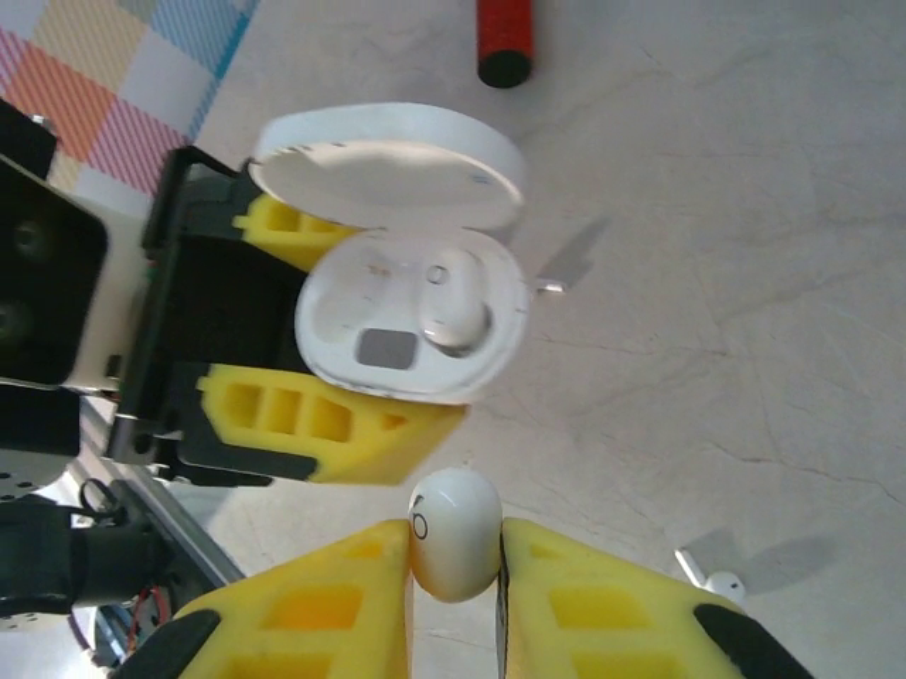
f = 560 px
> From what the wrist cam shows, up or down to be dead-on the lid at (370,166)?
Up
> How far must I translate sideways so my jaws align with the lid at (370,166)?
Left 1.6 cm
> From the fingertips, how far forward (along the gripper axis) is the lid at (370,166)?
4.1 cm
